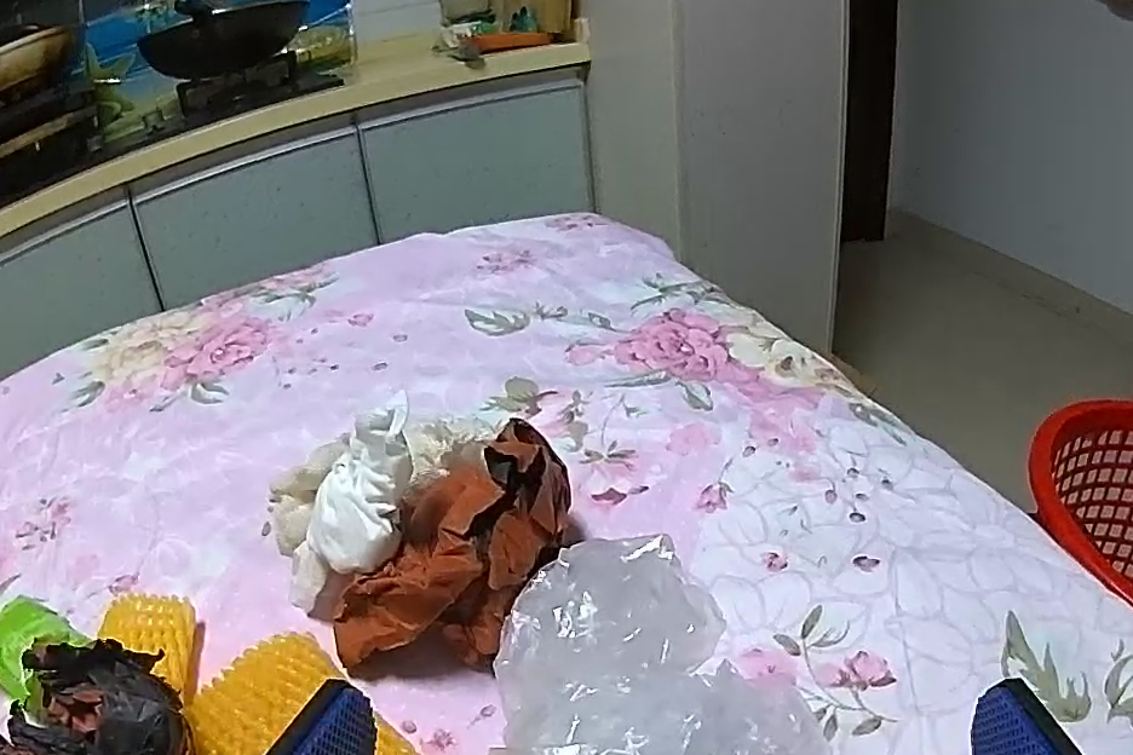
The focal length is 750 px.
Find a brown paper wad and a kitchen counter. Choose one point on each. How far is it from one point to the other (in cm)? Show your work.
Brown paper wad: at (461, 563), depth ~ 21.3 cm
Kitchen counter: at (72, 201), depth ~ 76.1 cm
Difference in the image plane ~ 90.5 cm
Depth difference = 76.1 - 21.3 = 54.8 cm
Total distance = sqrt(difference in the image plane**2 + depth difference**2) = sqrt(90.5**2 + 54.8**2) = 105.8 cm
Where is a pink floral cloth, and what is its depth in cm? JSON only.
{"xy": [208, 432], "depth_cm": 34.7}
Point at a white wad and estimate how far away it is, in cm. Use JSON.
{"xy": [360, 505], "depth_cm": 21.4}
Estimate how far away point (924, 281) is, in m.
2.15
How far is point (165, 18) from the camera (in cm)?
104.2
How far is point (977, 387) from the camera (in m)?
1.65
